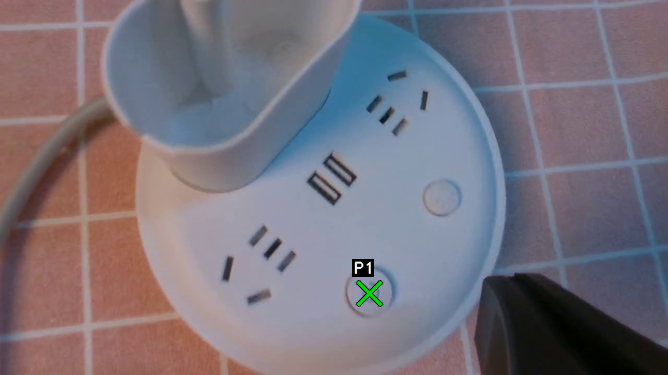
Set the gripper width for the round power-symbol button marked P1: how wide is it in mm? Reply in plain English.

To fit around the round power-symbol button marked P1, the fingers should spread 15 millimetres.

